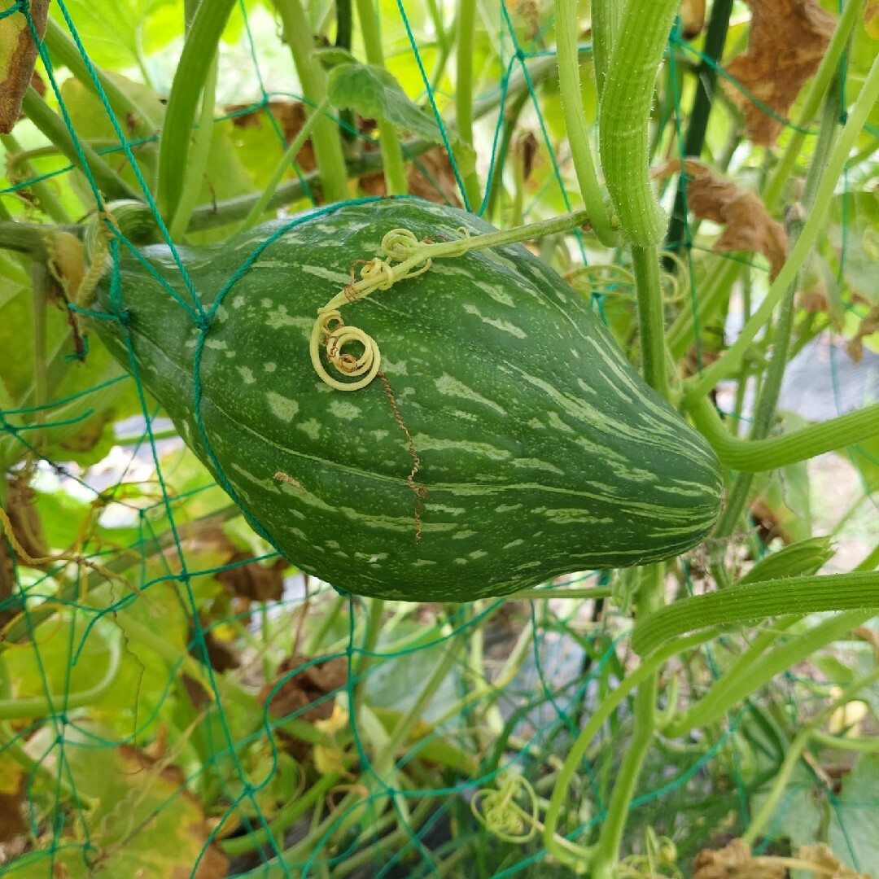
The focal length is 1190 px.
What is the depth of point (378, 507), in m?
0.410
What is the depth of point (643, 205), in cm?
39.5
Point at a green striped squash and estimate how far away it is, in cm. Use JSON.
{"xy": [435, 401], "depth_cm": 40.6}
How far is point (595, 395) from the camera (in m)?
0.421
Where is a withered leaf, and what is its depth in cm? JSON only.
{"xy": [731, 212], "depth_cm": 54.1}
